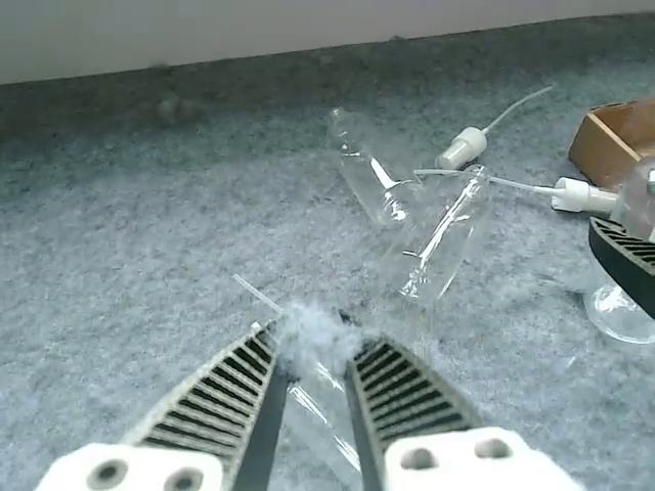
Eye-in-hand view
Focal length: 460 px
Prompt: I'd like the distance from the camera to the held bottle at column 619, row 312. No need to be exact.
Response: That's 11 inches.

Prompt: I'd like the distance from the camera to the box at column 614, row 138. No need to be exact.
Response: That's 13 inches.

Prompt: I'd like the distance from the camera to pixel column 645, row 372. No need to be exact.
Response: That's 10 inches.

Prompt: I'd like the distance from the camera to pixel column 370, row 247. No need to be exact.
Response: That's 12 inches.

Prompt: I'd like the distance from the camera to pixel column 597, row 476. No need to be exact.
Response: That's 9 inches.

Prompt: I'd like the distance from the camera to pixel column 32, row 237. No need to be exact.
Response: That's 13 inches.

